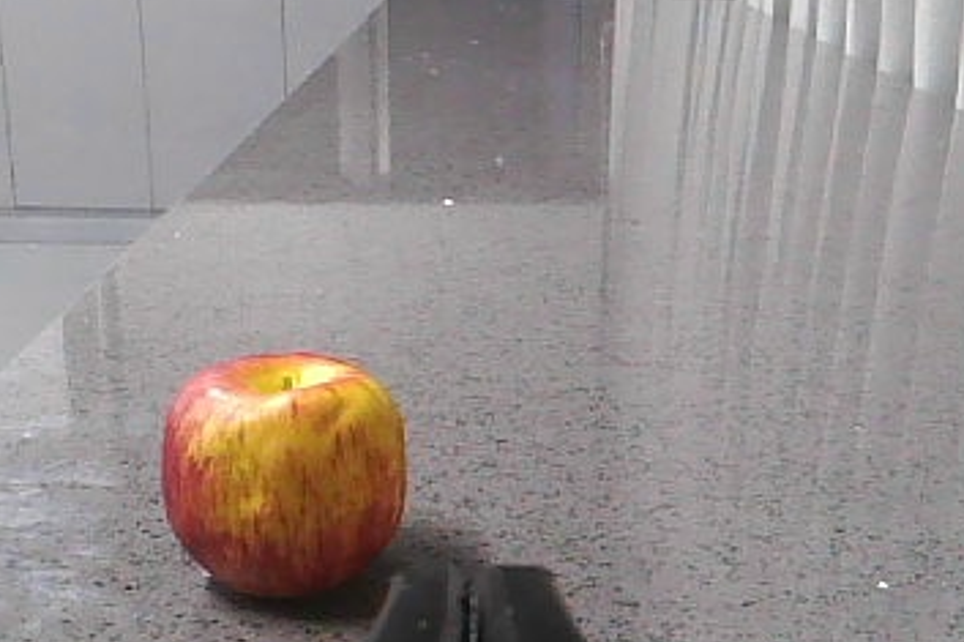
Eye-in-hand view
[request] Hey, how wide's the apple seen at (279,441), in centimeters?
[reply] 7.0 centimeters
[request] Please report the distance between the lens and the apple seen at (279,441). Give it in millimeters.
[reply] 376 millimeters
